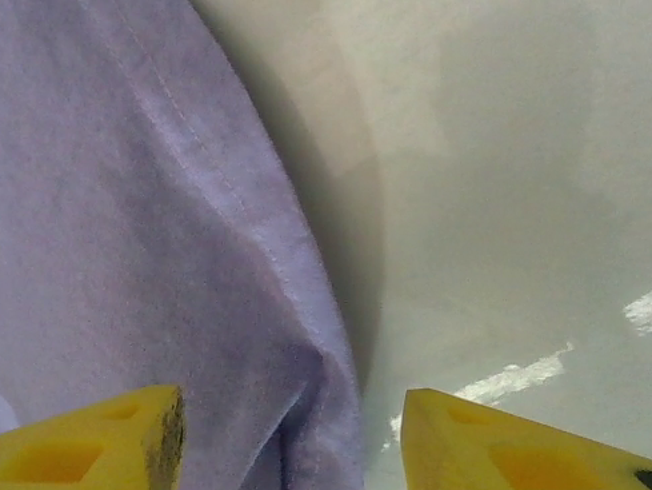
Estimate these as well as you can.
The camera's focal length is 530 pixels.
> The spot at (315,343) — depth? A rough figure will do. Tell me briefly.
About 5 inches from the camera.
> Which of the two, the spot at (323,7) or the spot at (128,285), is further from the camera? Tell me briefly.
The spot at (128,285) is the farther one.
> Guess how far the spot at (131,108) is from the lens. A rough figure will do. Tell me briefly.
I'd estimate 5 inches.
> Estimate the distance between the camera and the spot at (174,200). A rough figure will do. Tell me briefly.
It's roughly 5 inches from the lens.
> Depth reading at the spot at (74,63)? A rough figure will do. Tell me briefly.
It's roughly 5 inches from the lens.
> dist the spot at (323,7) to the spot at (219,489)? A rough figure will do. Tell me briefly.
They're about 5 inches apart.
